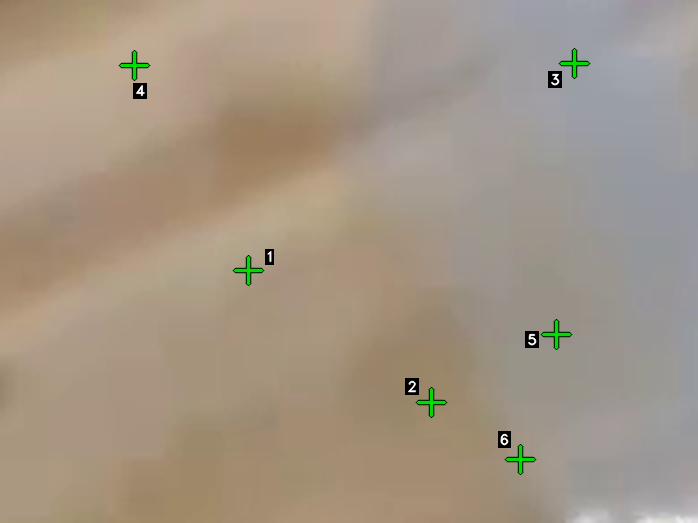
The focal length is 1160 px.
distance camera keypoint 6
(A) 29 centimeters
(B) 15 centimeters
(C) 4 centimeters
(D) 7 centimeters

(A)

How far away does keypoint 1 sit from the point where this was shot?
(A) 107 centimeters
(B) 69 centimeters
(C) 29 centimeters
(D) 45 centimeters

(C)

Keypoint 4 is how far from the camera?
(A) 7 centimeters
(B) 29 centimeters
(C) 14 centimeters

(B)

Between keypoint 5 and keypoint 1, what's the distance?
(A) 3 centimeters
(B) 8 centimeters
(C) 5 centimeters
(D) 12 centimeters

(B)

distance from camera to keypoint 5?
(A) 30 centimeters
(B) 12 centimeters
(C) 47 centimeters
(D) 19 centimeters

(A)

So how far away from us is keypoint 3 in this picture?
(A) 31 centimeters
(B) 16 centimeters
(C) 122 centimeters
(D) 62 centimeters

(A)

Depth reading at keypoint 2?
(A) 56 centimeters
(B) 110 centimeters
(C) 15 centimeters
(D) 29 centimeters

(D)

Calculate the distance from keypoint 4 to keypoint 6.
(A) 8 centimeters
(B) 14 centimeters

(B)

